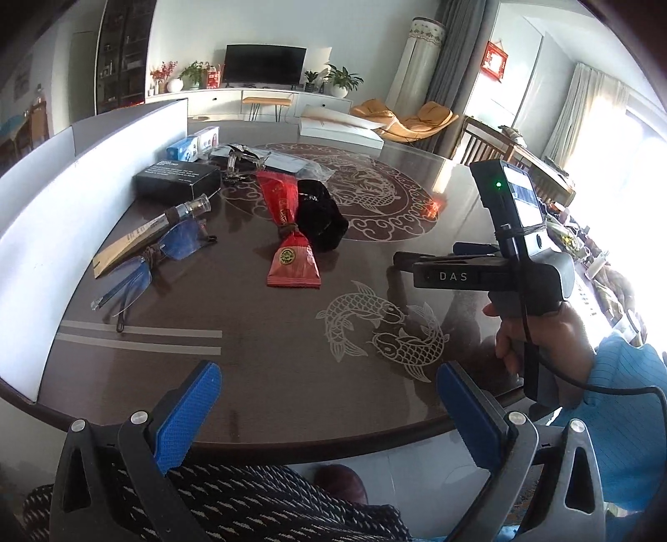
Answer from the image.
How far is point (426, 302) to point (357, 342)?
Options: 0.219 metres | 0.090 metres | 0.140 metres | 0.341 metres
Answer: 0.090 metres
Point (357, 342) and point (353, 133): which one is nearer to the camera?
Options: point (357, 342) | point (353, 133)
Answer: point (357, 342)
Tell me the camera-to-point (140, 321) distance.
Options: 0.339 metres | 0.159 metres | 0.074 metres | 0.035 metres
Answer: 0.159 metres
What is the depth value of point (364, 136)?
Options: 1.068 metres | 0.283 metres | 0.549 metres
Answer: 0.549 metres
